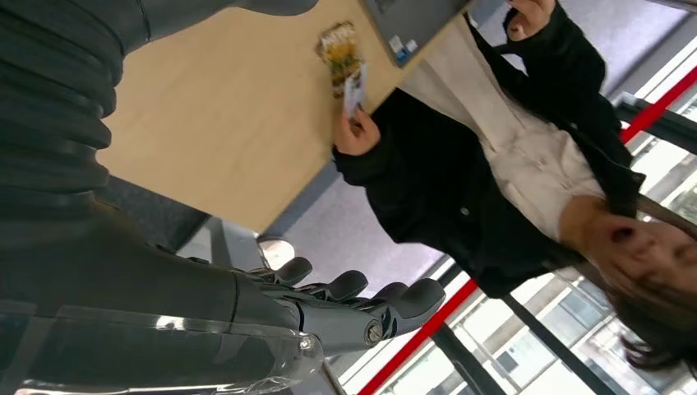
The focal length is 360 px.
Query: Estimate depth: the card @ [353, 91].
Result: That's 22.7 in.
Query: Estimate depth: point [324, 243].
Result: That's 94.0 in.
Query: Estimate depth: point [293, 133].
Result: That's 23.0 in.
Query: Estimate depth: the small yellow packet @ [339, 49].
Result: That's 20.5 in.
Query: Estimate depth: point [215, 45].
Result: That's 17.2 in.
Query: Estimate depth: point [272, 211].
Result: That's 26.5 in.
